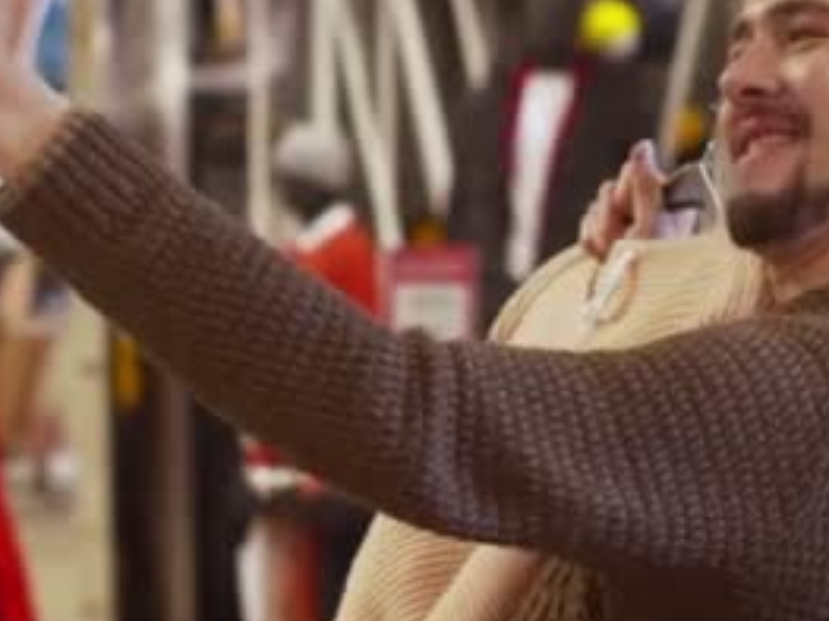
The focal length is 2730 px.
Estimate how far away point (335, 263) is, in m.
6.31
